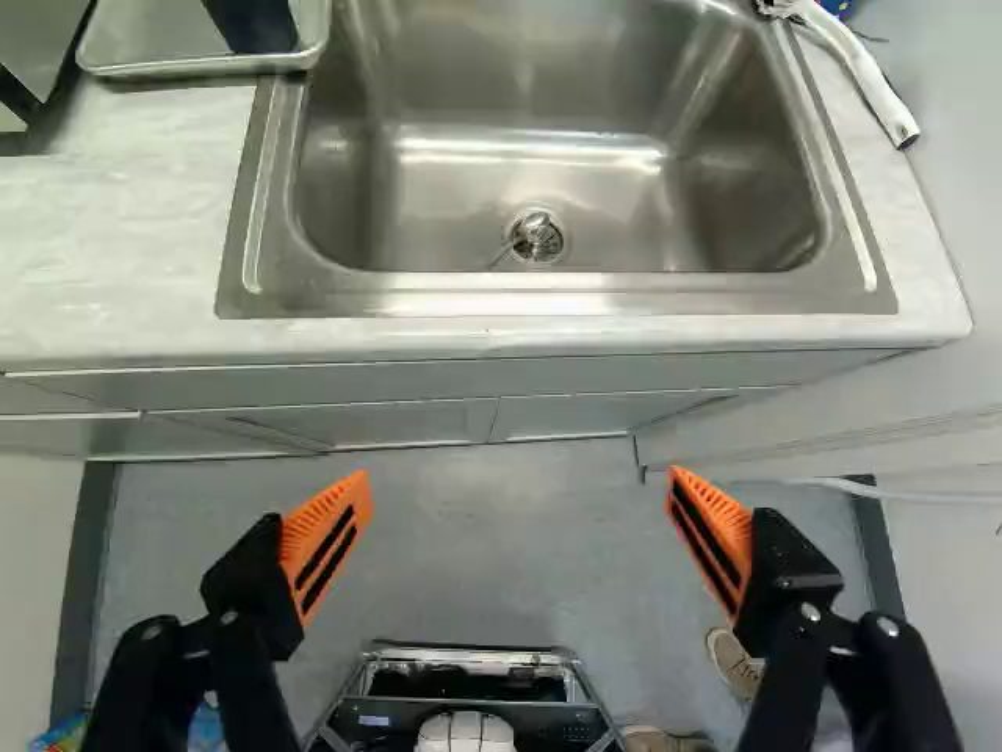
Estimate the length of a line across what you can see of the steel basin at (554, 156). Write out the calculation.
Actual size: about 63.3 cm
Edges: (243, 159), (838, 155)
Size in the image = sqrt((838 - 243)^2 + (159 - 155)^2) = 595 px
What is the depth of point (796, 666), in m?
0.090
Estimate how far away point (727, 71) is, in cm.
51.1
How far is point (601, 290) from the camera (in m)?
0.347
